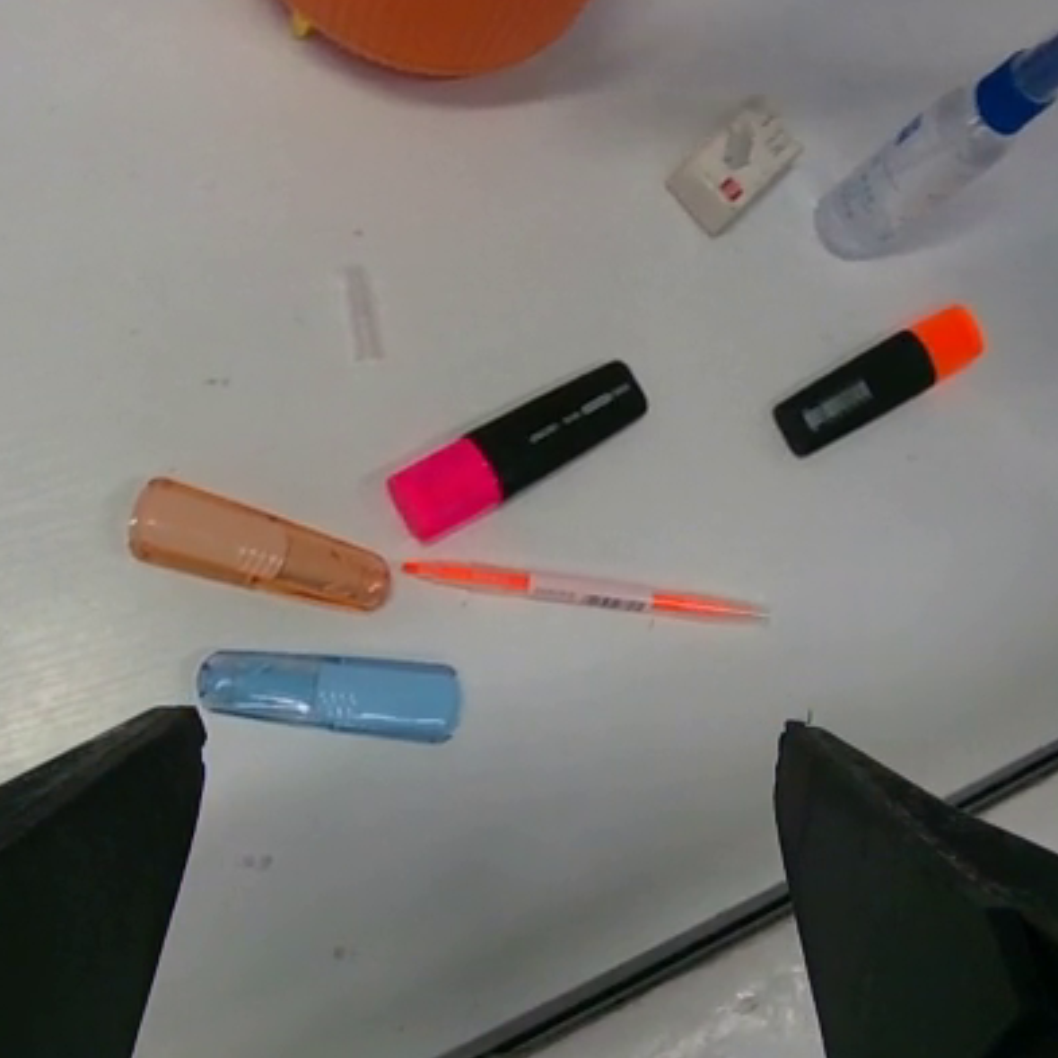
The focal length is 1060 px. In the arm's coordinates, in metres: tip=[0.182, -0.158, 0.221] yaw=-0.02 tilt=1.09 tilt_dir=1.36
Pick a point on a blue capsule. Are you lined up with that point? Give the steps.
Blue capsule: pixel (327, 695)
Where the gripper would land if it went straight down: (284, 775)
Offset right in the image ≈ 0.010 m
Offset up in the image ≈ 0.025 m
Image right, in the arm's axes = (cos(yaw), sin(yaw)) = (cos(-0.02), sin(-0.02)) = (1.000, -0.020)
Image up, in the arm's axes = (-sin(yaw), cos(yaw)) = (0.020, 1.000)
Move = offset right * image right + offset up * image up = 0.010 * (1.000, -0.020) + 0.025 * (0.020, 1.000) = (0.011, 0.025) m
Goal = tip + move = (0.182, -0.158) + (0.011, 0.025) = (0.193, -0.133) m
Length of the move = sqrt(0.011^2 + 0.025^2) = 0.027 m
Lined up (within 0.02 m)? 0.027 >= 0.02, so no
